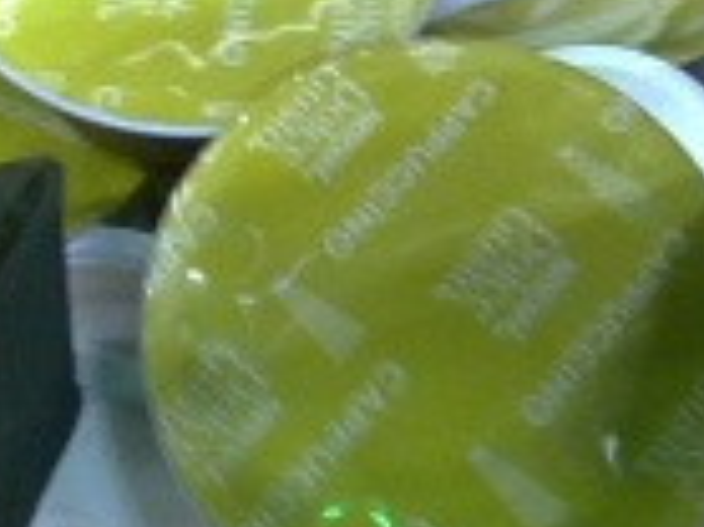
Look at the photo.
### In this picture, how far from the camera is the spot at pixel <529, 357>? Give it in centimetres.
9.5

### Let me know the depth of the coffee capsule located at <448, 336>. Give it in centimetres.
9.4

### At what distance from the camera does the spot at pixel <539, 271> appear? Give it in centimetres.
9.6

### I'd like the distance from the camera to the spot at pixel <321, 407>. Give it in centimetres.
9.1

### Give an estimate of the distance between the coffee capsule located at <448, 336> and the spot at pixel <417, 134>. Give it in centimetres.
1.8

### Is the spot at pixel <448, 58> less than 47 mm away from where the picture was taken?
no

